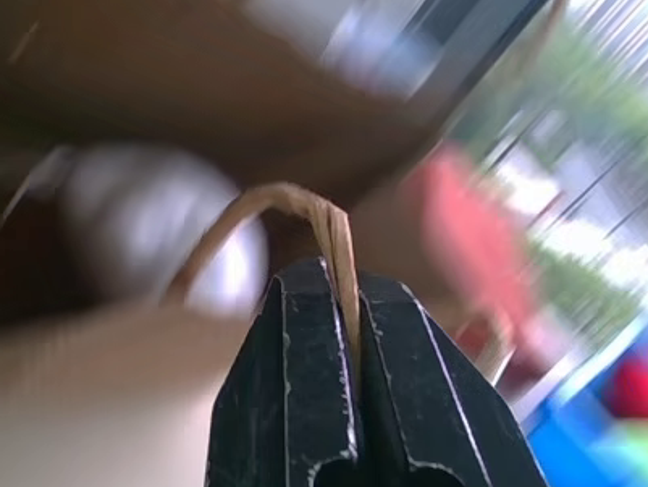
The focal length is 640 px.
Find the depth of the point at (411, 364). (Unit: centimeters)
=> 6.8 centimeters
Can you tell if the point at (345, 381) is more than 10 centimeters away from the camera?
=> no
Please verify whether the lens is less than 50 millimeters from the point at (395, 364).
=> no
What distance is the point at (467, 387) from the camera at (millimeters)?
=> 67 millimeters
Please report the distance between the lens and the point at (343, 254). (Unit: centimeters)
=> 8.3 centimeters
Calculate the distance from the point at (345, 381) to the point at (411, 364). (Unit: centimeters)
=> 0.8 centimeters
